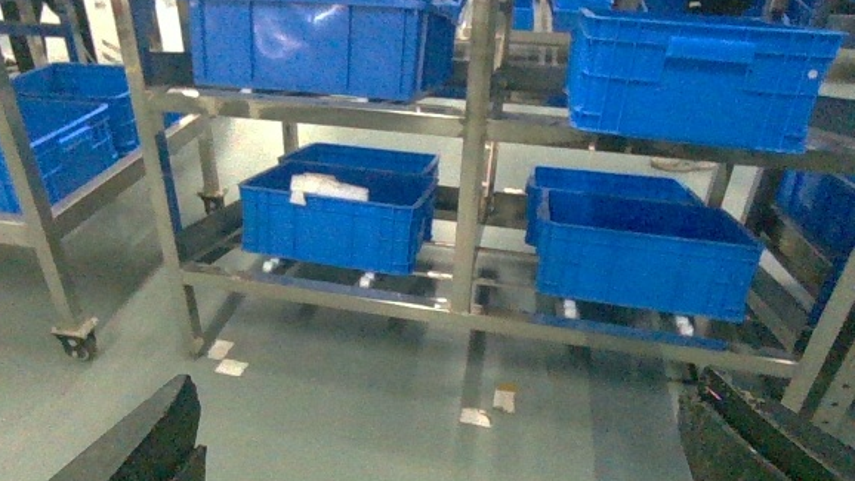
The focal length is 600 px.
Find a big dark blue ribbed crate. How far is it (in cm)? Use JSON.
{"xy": [672, 258], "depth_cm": 121.9}
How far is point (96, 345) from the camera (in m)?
1.57
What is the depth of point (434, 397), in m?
1.42
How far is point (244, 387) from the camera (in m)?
1.45
